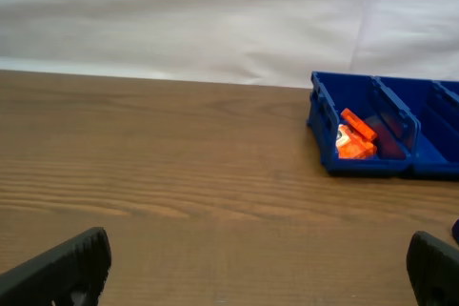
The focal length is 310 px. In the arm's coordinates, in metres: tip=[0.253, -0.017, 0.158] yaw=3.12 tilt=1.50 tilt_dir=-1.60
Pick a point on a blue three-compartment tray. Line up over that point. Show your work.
Blue three-compartment tray: pixel (456, 129)
Spot straight below the gripper: below the picture
Offset right in the picture ≈ 0.273 m
Offset up in the picture ≈ 0.323 m
Picture right, in the arm's axes = (cos(yaw), sin(yaw)) = (cos(3.12), sin(3.12)) = (-1.000, 0.022)
Picture up, in the arm's axes = (-sin(yaw), cos(yaw)) = (-0.022, -1.000)
Move = offset right × picture right + offset up × picture up = 0.273 × (-1.000, 0.022) + 0.323 × (-0.022, -1.000) = (-0.280, -0.317) m
Goal = tip + move = (0.253, -0.017) + (-0.280, -0.317) = (-0.027, -0.334) m
Length of the move = √((-0.280)² + (-0.317)²) = 0.423 m
Lined up to begin with (within 0.02 m)? 0.423 ≥ 0.02, so no
